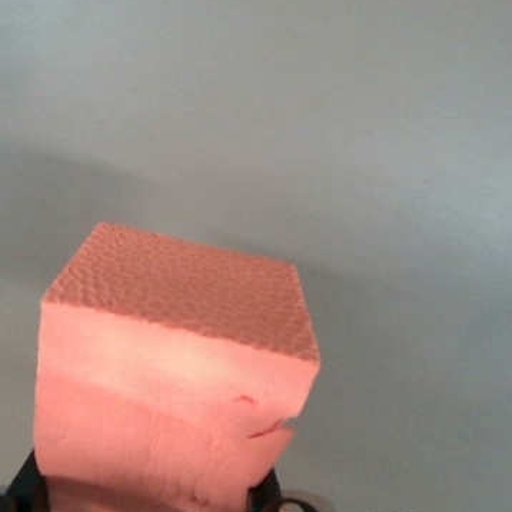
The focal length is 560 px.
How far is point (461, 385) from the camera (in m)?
0.29
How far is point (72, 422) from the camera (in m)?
0.12
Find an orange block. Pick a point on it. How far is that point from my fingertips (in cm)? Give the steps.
Where the fingertips would meet: at (152, 483), depth: about 16.4 cm
Orange block: at (178, 361), depth: about 10.8 cm
Forward = object depth - fingertip depth = 10.8 - 16.4 = -5.6 cm
Right of the fingertips: about 0.8 cm
Down from the fingertips: about -4.5 cm
Total distance = sqrt(forward^2 + right^2 + down^2) = sqrt((-5.6)^2 + 0.8^2 + (-4.5)^2) = 7.2 cm
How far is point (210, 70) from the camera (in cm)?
25.2
